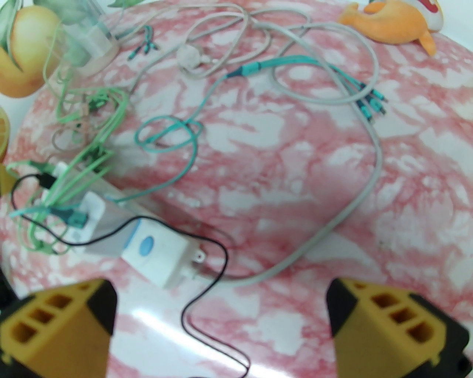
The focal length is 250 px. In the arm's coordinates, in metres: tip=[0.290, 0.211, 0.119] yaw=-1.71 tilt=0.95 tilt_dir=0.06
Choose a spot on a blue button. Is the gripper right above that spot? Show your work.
Blue button: at (146, 246)
Going straight down, the gripper lands at: (261, 293)
Error right in the picture: about -0.092 m
Error up in the picture: about 0.040 m
Picture right, in the arm's axes = (cos(yaw), sin(yaw)) = (cos(-1.71), sin(-1.71)) = (-0.139, -0.990)
Picture up, in the arm's axes = (-sin(yaw), cos(yaw)) = (0.990, -0.139)
Move = error right * picture right + error up * picture up = -0.092 * (-0.139, -0.990) + 0.040 * (0.990, -0.139) = (0.052, 0.086) m
Goal = tip + move = (0.290, 0.211) + (0.052, 0.086) = (0.342, 0.297) m
Length of the move = sqrt(0.052^2 + 0.086^2) = 0.100 m
Lined up (within 0.02 m)? 0.100 >= 0.02, so no
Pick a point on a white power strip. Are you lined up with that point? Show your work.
White power strip: at (166, 256)
Going straight down, the gripper lands at: (261, 293)
Error right in the picture: about -0.073 m
Error up in the picture: about 0.031 m
Picture right, in the arm's axes = (cos(yaw), sin(yaw)) = (cos(-1.71), sin(-1.71)) = (-0.139, -0.990)
Picture up, in the arm's axes = (-sin(yaw), cos(yaw)) = (0.990, -0.139)
Move = error right * picture right + error up * picture up = -0.073 * (-0.139, -0.990) + 0.031 * (0.990, -0.139) = (0.041, 0.068) m
Goal = tip + move = (0.290, 0.211) + (0.041, 0.068) = (0.331, 0.279) m
Length of the move = sqrt(0.041^2 + 0.068^2) = 0.079 m
Lined up (within 0.02 m)? 0.079 >= 0.02, so no
